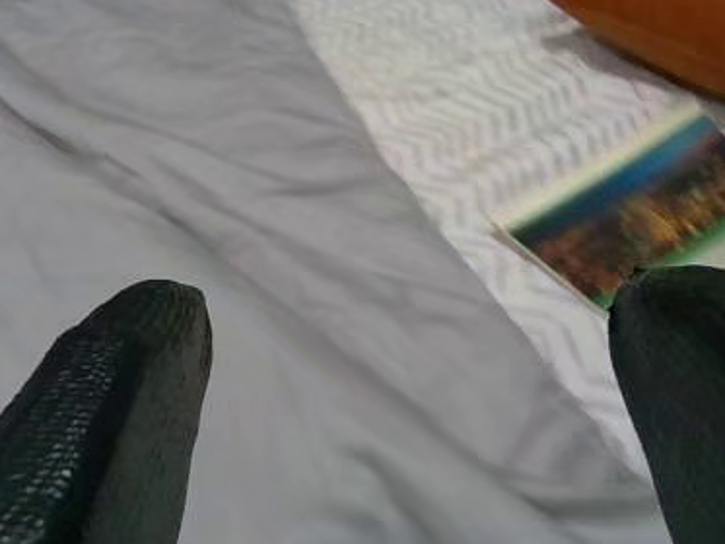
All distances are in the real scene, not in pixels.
Query: Calculate the distance from point x=175, y=375 to point x=203, y=30. No need to be exact.
Result: 0.71 meters
Query: Calculate the distance from point x=292, y=329 to point x=2, y=6. No need to be exact.
Result: 0.57 meters
Query: Calculate the distance from point x=78, y=102 to point x=325, y=82. No need to be exact.
Result: 0.21 meters
Query: Depth-wise, point x=102, y=212 or point x=325, y=82: which comes first?
Result: point x=102, y=212
Query: Point x=292, y=329 or point x=78, y=102, farther from camera?
Result: point x=78, y=102
